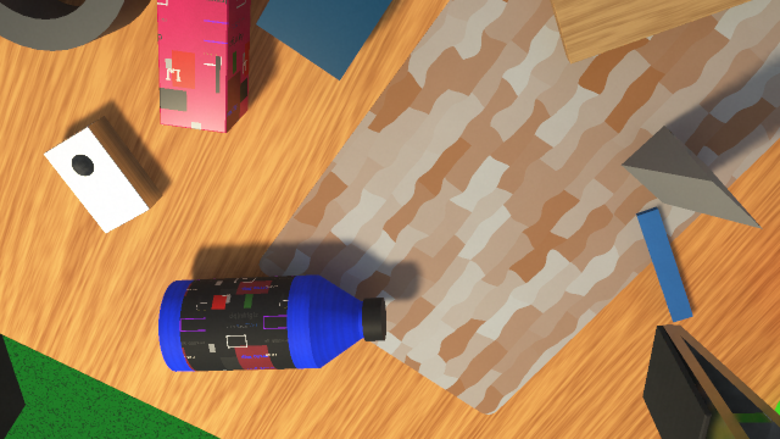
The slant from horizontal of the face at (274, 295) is 67 degrees.
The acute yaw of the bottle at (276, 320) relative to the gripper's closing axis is 4 degrees.
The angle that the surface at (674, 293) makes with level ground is 0 degrees.
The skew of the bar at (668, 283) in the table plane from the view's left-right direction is 66 degrees.
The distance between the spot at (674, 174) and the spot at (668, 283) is 4.8 in.
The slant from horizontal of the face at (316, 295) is 72 degrees.
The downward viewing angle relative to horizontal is 65 degrees.
